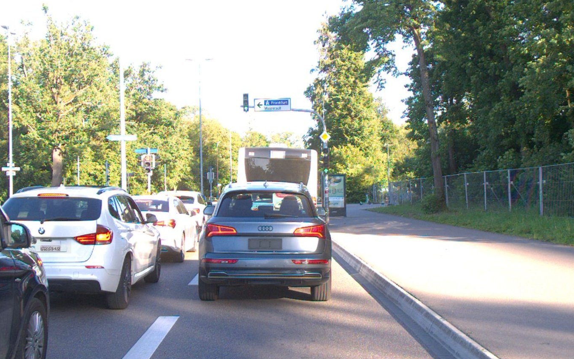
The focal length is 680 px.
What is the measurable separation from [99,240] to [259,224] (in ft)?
6.56

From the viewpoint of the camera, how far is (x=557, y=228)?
17.9 metres

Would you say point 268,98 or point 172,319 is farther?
point 268,98

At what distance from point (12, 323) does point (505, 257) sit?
10.6 m

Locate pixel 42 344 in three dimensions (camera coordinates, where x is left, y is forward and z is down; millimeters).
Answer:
(1945, 5428, 1251)

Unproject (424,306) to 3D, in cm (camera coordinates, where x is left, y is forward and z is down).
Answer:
(-167, 830, 147)

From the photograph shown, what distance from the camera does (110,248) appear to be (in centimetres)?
837

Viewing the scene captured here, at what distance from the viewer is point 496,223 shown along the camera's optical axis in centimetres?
2216

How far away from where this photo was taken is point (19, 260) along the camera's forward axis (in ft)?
16.3

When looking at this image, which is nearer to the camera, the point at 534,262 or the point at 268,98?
the point at 534,262

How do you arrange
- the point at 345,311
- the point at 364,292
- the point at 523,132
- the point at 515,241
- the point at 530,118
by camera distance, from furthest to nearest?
the point at 523,132 > the point at 530,118 > the point at 515,241 > the point at 364,292 > the point at 345,311

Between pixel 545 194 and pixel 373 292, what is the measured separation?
16818 millimetres

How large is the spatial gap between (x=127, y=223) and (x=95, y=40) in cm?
5386

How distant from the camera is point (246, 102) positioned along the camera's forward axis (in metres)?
32.1

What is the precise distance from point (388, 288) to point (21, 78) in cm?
5917

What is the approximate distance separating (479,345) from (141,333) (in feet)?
11.5

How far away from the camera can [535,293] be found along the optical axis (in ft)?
28.9

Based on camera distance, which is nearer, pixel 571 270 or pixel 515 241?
pixel 571 270

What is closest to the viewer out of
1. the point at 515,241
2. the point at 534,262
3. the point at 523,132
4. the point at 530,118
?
the point at 534,262

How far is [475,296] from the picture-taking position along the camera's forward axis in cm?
880

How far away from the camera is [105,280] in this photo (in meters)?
8.21

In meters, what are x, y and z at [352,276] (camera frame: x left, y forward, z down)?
(-1.21, 12.66, 1.70)

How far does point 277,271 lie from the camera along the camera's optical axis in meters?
8.68
